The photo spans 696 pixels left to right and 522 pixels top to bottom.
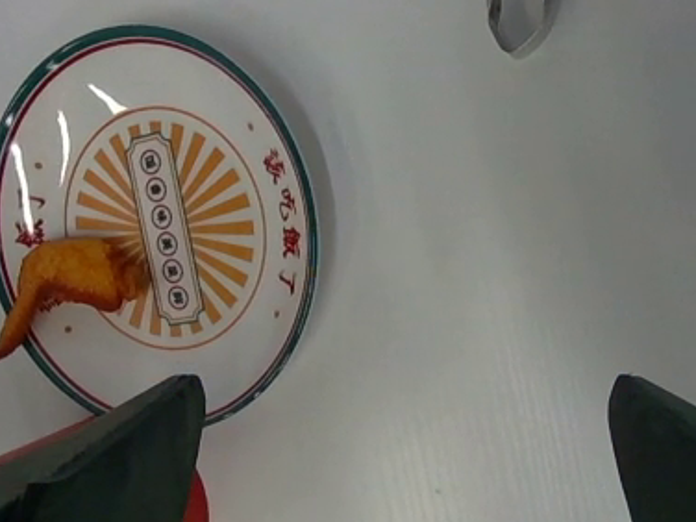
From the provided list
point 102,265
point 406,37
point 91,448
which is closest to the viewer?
point 91,448

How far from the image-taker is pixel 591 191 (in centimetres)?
29.8

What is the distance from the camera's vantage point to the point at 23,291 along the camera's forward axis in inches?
15.54

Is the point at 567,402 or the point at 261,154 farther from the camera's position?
the point at 261,154

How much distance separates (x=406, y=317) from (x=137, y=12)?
8.05 inches

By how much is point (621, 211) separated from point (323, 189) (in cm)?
13.6

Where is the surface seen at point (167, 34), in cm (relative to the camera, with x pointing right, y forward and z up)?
(-8.4, 35.3, 10.6)

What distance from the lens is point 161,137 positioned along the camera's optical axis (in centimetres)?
37.6

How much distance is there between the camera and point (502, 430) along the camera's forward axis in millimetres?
325

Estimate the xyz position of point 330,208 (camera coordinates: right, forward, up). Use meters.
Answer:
(-0.008, 0.347, 0.025)

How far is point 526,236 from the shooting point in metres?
0.311

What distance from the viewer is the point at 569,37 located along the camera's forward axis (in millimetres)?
295

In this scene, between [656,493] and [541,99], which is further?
[541,99]

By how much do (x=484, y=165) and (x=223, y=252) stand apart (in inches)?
5.43

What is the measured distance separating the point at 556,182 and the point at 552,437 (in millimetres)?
113

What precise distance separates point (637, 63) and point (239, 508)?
293 millimetres

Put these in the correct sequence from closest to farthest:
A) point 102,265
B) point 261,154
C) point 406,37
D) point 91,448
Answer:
point 91,448 < point 406,37 < point 261,154 < point 102,265

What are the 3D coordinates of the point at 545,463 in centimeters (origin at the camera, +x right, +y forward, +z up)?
(8.9, 31.8, -9.2)

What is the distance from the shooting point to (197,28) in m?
0.366

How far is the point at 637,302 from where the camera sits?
0.295 m

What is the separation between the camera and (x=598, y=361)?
304 mm

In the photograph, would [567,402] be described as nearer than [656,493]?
No

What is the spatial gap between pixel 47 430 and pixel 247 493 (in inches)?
5.39
